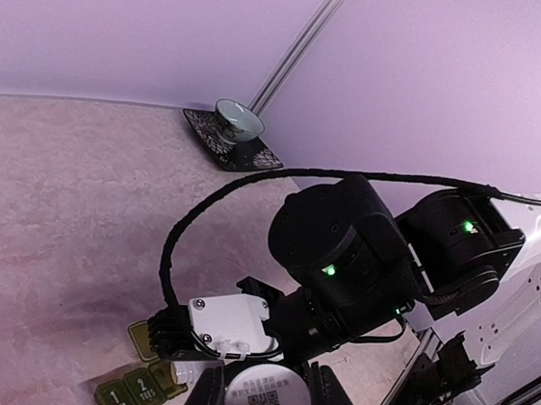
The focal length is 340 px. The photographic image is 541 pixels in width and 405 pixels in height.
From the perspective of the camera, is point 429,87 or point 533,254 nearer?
point 533,254

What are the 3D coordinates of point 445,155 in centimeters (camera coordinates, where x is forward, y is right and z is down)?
(66.3, 37.6, -10.3)

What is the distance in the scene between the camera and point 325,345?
0.783 feet

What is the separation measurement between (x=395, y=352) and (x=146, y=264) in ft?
1.510

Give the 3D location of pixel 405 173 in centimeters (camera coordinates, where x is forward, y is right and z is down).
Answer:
(72.3, 30.4, -6.6)

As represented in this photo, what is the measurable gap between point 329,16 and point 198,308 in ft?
2.704

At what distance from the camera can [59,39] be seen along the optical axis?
0.460 m

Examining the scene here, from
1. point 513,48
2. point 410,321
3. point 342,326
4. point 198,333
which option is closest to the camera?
point 198,333

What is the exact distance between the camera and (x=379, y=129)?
0.751 metres

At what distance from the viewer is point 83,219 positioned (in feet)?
1.257

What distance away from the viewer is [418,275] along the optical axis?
0.202 meters

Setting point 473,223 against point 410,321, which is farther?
point 410,321

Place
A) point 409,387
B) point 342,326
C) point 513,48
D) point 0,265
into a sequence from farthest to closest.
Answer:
point 513,48, point 409,387, point 0,265, point 342,326

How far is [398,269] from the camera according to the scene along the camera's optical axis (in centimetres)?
20.4

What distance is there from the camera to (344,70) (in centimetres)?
79.0

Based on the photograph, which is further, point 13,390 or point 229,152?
point 229,152

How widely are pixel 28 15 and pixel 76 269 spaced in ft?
1.368

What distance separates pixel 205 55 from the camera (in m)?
0.703

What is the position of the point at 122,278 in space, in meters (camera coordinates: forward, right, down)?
(0.362, -0.171, 0.087)

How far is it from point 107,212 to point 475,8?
815mm

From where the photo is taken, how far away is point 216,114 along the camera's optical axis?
0.680 m

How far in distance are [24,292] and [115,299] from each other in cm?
10.2

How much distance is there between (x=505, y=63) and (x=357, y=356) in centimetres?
64.6
